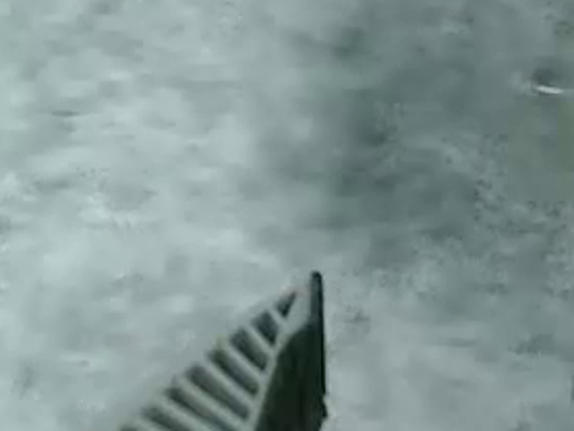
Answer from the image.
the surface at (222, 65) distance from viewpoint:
112 mm
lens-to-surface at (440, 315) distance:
125 mm
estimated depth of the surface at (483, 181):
117 mm
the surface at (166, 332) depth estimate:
126 mm
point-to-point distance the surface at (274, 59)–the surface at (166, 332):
39 mm
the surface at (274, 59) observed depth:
111 mm
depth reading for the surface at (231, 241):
121 mm
